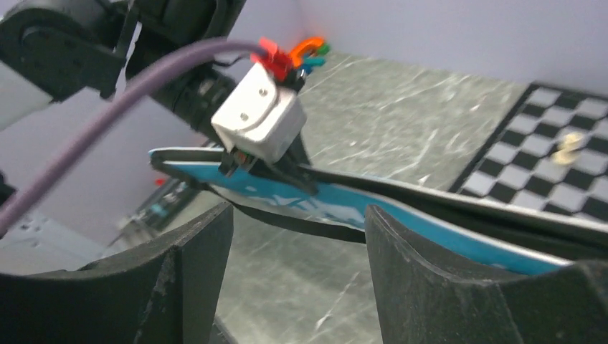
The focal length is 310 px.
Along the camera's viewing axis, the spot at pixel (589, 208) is 0.42 m out.
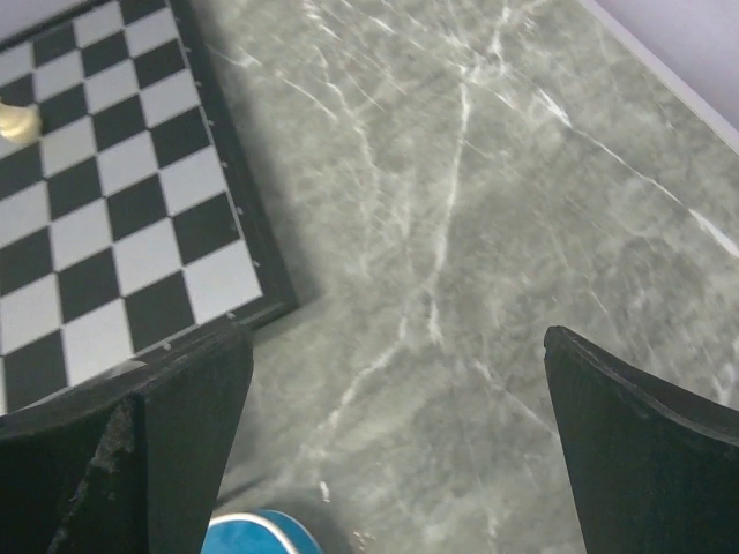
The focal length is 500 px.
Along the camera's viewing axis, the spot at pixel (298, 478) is 0.24 m out.
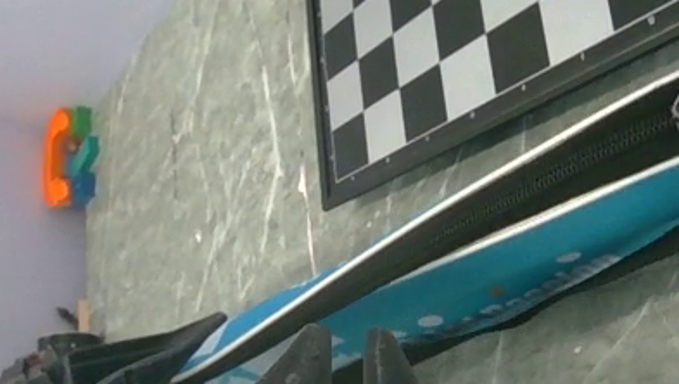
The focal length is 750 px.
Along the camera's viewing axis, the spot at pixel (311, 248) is 0.54 m out.
